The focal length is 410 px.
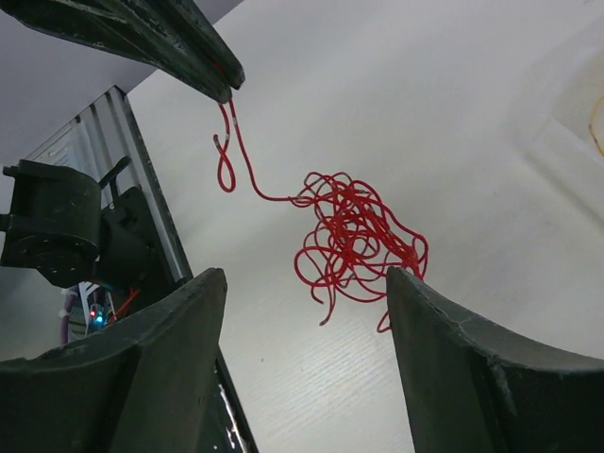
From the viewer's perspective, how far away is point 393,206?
0.353 meters

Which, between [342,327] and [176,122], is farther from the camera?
[176,122]

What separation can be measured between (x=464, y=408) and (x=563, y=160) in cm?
26.5

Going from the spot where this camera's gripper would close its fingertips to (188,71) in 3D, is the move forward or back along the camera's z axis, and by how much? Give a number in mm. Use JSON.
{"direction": "back", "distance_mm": 24}

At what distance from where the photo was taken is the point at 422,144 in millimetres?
364

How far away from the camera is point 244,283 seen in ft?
1.261

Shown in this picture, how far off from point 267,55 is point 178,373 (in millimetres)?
466

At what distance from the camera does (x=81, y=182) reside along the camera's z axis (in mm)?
347

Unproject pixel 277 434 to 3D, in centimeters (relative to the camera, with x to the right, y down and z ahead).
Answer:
(-1.9, 16.3, 31.9)

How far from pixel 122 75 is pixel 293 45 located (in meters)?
0.286

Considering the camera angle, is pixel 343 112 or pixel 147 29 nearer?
pixel 147 29

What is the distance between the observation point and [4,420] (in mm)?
47

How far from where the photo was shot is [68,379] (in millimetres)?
54

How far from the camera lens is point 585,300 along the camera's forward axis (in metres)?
0.269

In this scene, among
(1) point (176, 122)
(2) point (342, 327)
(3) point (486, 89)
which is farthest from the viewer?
(1) point (176, 122)

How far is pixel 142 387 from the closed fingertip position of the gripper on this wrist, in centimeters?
8.1

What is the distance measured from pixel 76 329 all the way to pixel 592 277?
48.0 centimetres

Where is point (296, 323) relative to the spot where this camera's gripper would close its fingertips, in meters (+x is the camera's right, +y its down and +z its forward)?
(-0.005, 0.065, 0.199)

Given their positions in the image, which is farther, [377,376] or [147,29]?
[377,376]

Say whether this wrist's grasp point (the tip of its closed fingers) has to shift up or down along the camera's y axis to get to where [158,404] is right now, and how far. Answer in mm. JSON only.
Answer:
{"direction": "down", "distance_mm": 20}

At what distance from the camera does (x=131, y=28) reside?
0.381ft

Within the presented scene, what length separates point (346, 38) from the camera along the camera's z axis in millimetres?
451

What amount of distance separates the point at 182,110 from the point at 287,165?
0.625 ft

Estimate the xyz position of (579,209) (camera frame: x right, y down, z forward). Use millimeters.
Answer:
(202, -12, 292)

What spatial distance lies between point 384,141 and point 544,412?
34.8 cm

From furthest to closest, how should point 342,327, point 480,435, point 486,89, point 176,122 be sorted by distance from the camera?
point 176,122, point 486,89, point 342,327, point 480,435

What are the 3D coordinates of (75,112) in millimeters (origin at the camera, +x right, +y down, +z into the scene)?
(-342, -171, 616)
